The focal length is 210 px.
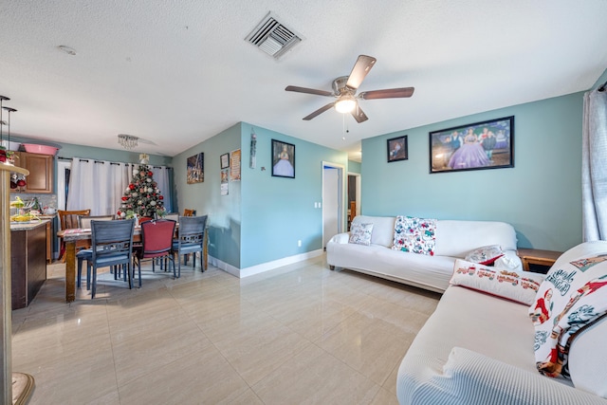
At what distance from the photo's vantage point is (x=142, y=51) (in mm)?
1753

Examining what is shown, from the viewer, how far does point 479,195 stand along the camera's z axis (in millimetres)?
3035

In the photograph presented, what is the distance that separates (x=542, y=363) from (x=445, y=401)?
1.68ft

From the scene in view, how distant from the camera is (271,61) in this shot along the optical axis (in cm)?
187

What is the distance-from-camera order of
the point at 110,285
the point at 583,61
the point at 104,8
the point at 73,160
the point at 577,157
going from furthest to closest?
the point at 73,160 > the point at 110,285 > the point at 577,157 > the point at 583,61 > the point at 104,8

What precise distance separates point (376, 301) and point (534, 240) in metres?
2.15

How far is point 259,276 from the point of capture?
11.2ft

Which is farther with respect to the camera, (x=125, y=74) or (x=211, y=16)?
(x=125, y=74)

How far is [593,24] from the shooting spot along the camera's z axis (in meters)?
1.50

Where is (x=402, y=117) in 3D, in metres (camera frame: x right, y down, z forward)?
(1.45, -1.24, 3.13)

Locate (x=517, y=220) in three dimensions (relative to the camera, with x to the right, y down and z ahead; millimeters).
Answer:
(2780, 234, 2791)

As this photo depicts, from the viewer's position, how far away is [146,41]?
164 cm

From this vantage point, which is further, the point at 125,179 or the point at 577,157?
the point at 125,179

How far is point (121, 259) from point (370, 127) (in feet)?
13.2

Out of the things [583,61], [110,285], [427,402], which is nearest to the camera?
[427,402]

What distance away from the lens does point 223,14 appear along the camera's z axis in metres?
1.41

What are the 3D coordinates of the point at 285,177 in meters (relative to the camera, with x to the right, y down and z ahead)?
(-0.32, -0.45, 3.96)

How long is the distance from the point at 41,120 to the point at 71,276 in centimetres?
253

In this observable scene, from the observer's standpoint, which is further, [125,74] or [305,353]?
[125,74]

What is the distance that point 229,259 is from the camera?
357cm

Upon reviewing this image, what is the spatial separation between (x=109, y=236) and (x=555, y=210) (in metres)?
5.37

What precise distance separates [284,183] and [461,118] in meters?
2.91

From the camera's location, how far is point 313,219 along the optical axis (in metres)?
4.52
